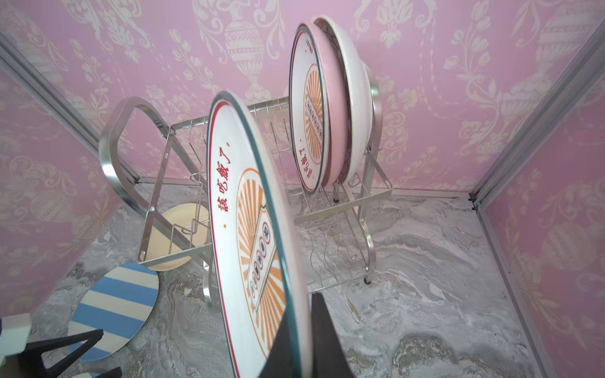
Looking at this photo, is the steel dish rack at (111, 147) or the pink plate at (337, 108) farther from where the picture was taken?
steel dish rack

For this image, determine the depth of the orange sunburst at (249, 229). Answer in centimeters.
15.6

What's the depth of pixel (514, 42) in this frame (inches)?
14.2

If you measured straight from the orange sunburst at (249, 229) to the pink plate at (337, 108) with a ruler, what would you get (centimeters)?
13.4

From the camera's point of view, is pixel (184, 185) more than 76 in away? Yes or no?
no

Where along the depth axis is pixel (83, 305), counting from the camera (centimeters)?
53.0

